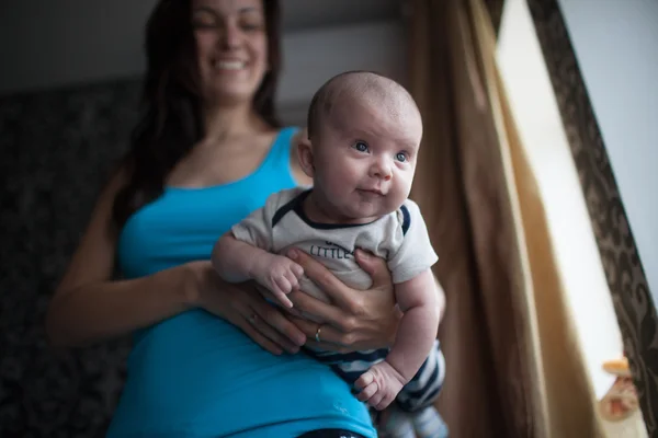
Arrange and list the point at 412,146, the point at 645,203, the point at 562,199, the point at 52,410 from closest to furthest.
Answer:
1. the point at 412,146
2. the point at 645,203
3. the point at 562,199
4. the point at 52,410

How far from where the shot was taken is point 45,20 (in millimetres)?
1658

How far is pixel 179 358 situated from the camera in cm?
78

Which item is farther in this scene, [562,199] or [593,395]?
[562,199]

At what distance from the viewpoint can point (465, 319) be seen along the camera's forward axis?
3.41 feet

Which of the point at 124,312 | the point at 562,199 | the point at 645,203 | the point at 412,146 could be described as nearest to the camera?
the point at 412,146

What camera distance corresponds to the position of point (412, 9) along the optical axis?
157 cm

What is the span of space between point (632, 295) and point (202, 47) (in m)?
0.93

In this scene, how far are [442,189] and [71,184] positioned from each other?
154cm

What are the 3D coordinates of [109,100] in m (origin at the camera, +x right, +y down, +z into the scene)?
(-0.93, -0.50, 2.11)

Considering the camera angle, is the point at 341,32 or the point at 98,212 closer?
the point at 98,212

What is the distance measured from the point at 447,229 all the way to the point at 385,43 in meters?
0.87

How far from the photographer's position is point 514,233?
93 cm

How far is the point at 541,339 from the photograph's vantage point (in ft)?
2.97

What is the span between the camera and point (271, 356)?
29.1 inches

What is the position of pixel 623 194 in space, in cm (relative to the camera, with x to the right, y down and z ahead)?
(43, -4, 73)

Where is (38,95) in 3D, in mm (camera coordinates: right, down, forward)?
(-1218, -518, 2090)

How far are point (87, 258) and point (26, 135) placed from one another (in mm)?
1396

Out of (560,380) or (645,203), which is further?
(560,380)

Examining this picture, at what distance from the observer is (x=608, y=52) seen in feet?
2.67

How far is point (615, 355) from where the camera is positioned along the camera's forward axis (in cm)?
87

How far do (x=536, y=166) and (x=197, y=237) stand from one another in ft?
2.45

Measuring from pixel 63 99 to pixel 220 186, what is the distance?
1541 mm
